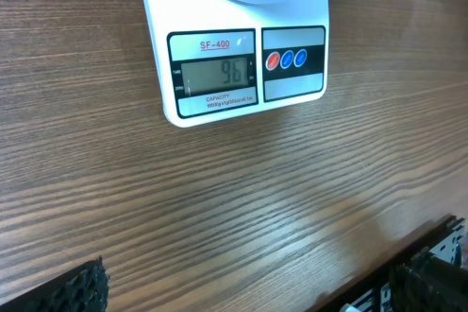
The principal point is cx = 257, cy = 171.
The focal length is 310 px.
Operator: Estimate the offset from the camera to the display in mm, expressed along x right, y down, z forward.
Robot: -32, -66, 212
